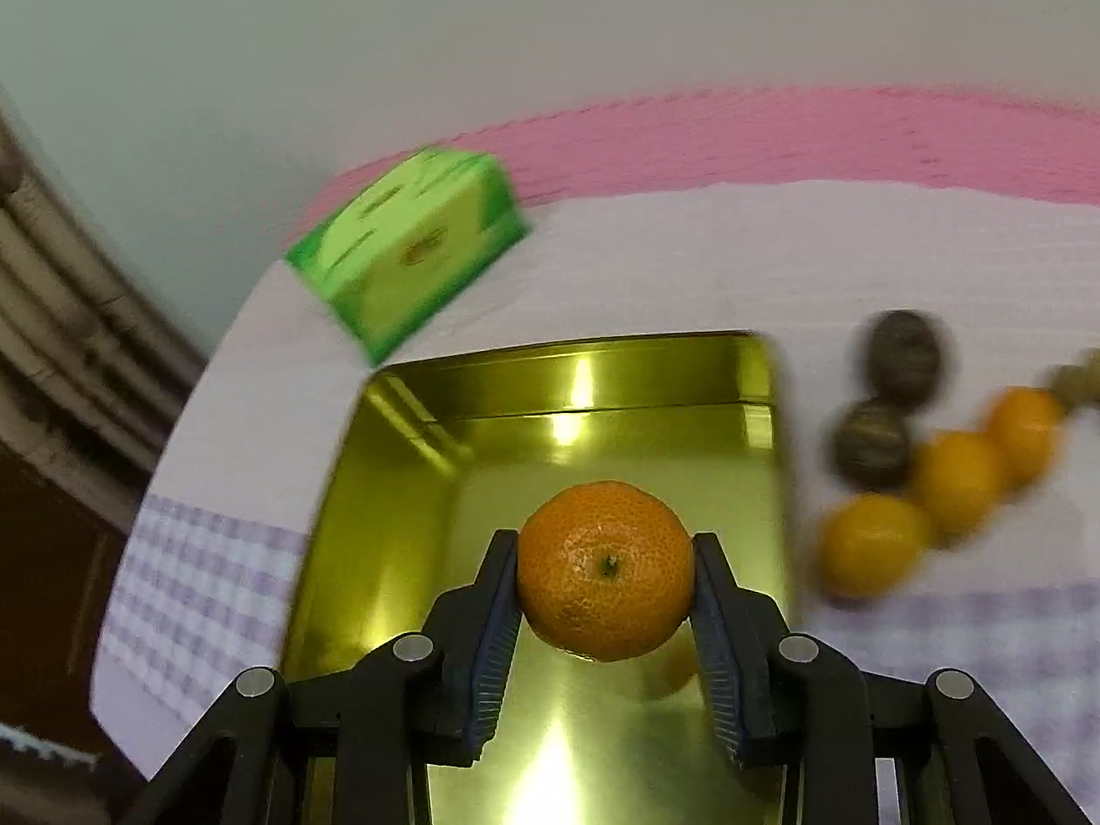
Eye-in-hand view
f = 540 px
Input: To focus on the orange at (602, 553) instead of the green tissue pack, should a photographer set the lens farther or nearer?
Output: nearer
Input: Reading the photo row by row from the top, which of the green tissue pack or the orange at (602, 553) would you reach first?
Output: the green tissue pack
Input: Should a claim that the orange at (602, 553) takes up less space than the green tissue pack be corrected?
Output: no
